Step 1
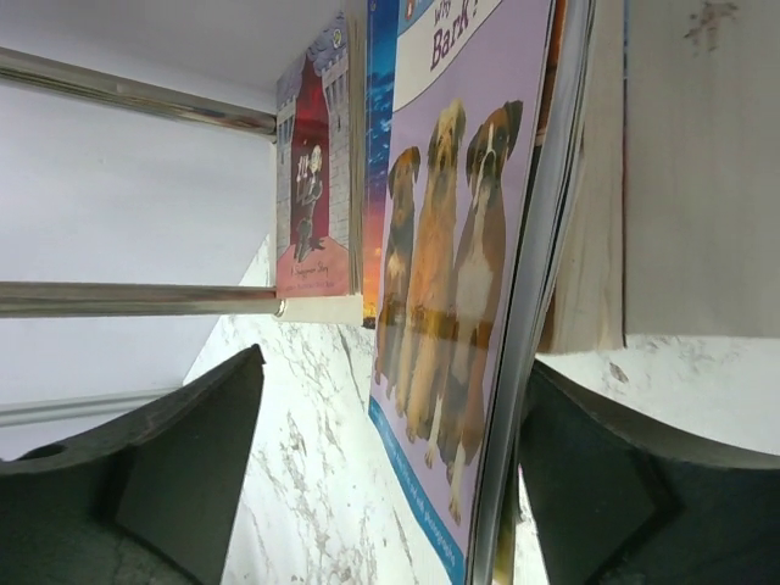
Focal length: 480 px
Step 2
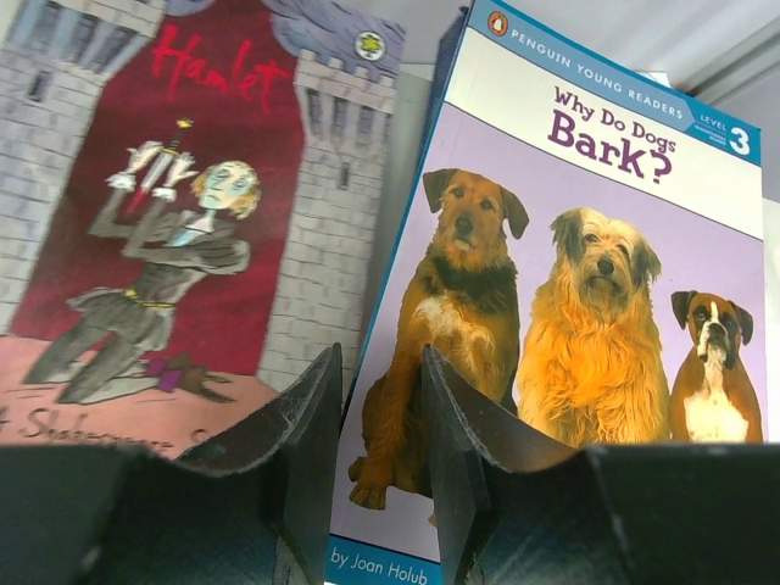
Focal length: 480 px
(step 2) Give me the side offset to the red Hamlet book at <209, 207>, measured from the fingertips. left by 0.057 m
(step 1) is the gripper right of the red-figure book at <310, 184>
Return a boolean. true
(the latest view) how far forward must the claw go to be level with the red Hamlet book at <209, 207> 0.044 m
